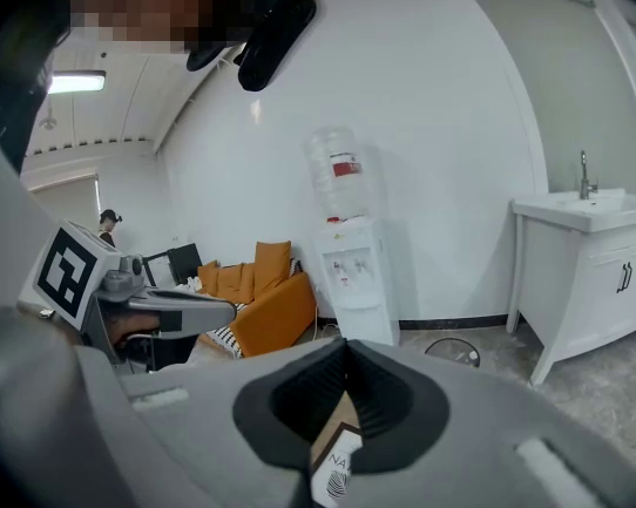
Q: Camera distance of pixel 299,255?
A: 53.9 inches.
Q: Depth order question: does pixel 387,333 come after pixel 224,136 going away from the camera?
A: No.
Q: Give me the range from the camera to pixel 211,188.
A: 67.2 inches.
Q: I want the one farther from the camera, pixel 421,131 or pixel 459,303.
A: Pixel 459,303.
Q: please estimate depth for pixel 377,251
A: 29.9 inches.
